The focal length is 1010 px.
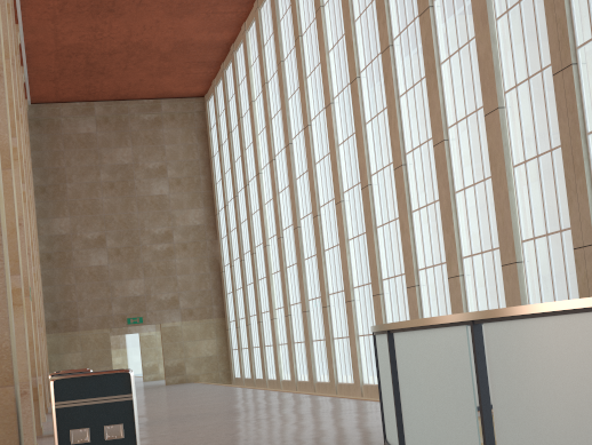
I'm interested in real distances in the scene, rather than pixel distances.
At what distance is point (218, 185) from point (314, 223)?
2249cm

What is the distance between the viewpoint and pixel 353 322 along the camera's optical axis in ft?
115

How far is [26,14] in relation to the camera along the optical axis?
45.5 metres

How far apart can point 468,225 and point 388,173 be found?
6.11m

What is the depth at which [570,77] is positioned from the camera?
64.5ft

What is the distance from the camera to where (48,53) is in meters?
51.2

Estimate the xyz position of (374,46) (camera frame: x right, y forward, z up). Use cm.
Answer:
(241, 3136, 539)

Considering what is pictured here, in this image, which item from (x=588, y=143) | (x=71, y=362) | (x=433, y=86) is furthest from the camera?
(x=71, y=362)

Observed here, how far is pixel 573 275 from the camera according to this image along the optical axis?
20.3 metres

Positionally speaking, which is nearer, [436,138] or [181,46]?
[436,138]

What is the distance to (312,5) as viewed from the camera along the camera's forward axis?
37.8 m

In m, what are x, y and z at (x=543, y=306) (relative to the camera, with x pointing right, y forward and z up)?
(2.18, 8.86, -0.74)

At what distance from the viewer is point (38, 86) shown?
56.9 metres

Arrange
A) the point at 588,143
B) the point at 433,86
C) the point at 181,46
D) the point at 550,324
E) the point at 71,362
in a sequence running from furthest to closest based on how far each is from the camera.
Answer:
the point at 71,362 → the point at 181,46 → the point at 433,86 → the point at 588,143 → the point at 550,324

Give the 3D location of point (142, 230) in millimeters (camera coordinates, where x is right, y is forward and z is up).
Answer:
(-9233, 60991, -501)

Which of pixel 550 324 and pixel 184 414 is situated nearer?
pixel 550 324

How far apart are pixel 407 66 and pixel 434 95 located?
8.31ft

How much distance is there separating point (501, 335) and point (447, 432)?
5.13ft

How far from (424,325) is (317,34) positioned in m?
28.0

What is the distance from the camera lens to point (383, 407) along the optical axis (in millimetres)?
13831

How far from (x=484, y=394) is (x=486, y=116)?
47.7ft

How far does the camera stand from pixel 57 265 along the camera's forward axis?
59.6m

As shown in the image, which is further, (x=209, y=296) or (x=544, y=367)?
(x=209, y=296)
